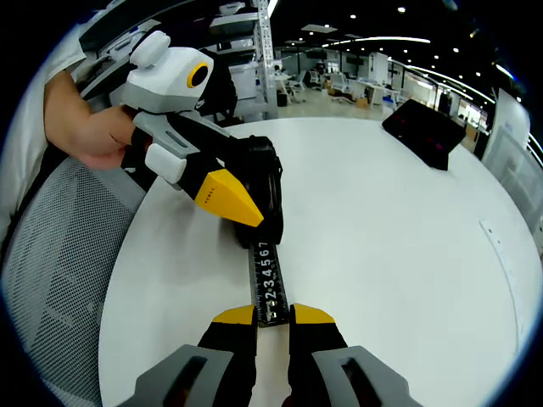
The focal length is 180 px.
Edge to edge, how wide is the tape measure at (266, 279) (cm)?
2.2
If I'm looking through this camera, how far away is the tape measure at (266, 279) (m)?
0.127
